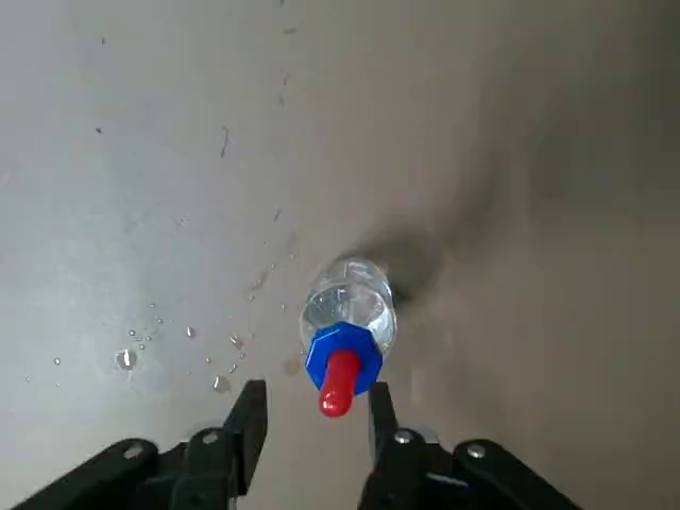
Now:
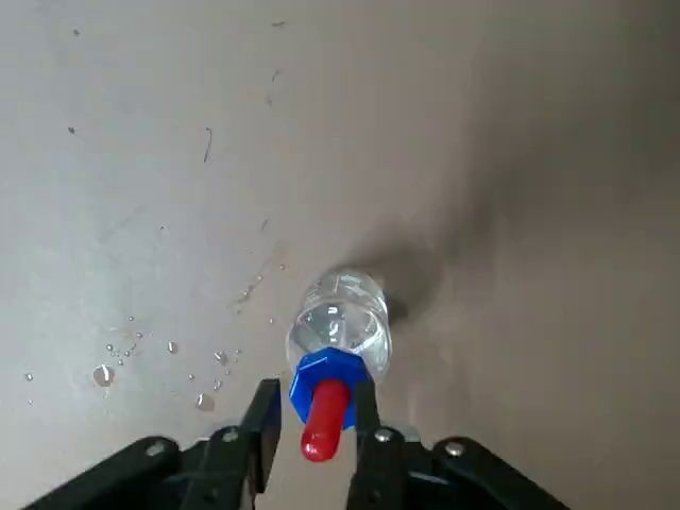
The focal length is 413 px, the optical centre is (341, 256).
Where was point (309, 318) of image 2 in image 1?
[321, 299]
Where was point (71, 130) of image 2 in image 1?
[97, 131]
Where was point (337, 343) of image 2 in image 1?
[347, 320]
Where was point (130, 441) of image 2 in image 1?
[151, 421]
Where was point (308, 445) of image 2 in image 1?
[325, 402]
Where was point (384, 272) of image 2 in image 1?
[388, 260]
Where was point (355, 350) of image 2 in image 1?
[364, 326]
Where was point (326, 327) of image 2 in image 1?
[336, 308]
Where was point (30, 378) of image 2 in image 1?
[58, 363]
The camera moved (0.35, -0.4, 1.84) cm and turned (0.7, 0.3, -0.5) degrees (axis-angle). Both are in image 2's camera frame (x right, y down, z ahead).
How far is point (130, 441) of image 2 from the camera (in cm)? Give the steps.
Same point in image 1: (151, 421)
Lens distortion: small
With the camera's turn undone = (151, 421) rotated by (-0.7, -0.3, 0.5) degrees = (146, 426)
Disparity in x = 146 − 130 = 16 px
Pixels from centre = 146 − 341 = -195 px
Depth = (focal length × move right − pixels from centre × move ahead) ÷ disparity = (413 × 0.35 − (-195) × 1.84) ÷ 16 = (144.55 − (-358.8)) ÷ 16 = 503.35 ÷ 16 = 31.5 cm
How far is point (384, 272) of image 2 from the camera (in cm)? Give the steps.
Same point in image 1: (388, 260)
Lens distortion: small
With the camera's turn undone = (388, 260) rotated by (-0.7, -0.3, 0.5) degrees = (386, 265)
Disparity in y = 265 − 272 = -7 px, too small to triangulate
Estimated depth ≈ 26.7 cm
